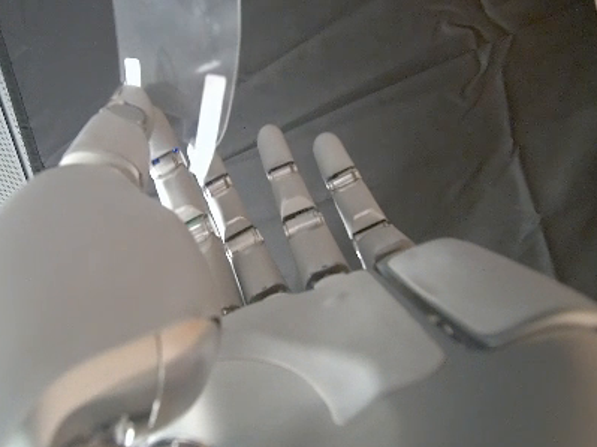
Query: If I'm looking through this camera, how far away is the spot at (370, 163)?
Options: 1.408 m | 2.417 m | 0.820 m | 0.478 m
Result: 0.478 m
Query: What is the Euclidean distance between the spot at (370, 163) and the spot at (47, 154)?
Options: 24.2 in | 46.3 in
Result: 24.2 in
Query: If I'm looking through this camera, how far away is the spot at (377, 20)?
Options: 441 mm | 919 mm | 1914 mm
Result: 441 mm
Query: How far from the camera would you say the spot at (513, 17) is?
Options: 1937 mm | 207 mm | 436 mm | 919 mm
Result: 436 mm
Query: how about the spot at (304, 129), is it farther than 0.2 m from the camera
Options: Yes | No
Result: Yes
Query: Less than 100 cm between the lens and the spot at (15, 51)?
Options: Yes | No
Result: Yes
